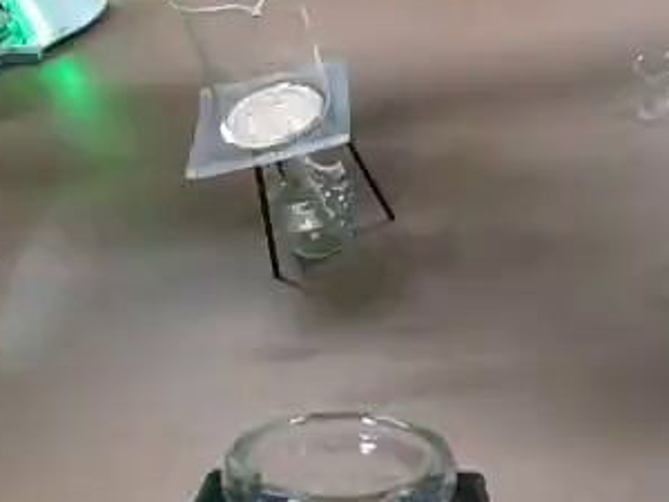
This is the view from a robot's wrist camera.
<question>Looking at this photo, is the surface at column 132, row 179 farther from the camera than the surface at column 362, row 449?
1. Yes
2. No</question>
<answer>1.</answer>
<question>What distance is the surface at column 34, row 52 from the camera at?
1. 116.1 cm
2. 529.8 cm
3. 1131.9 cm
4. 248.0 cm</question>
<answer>1.</answer>
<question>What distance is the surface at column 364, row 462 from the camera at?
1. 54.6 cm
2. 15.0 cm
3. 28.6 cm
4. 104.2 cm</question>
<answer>2.</answer>
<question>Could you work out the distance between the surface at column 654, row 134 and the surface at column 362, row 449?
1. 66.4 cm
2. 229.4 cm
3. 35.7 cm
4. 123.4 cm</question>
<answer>1.</answer>
